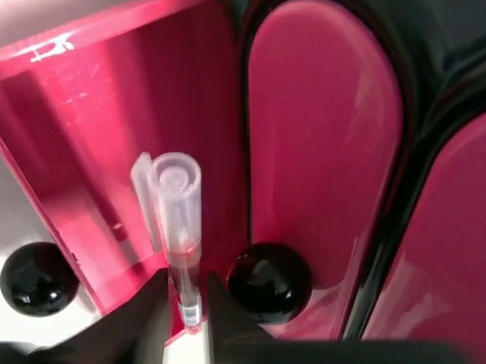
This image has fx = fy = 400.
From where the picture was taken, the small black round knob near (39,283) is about 15.6 cm away.
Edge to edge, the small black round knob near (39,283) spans 2.8 cm.
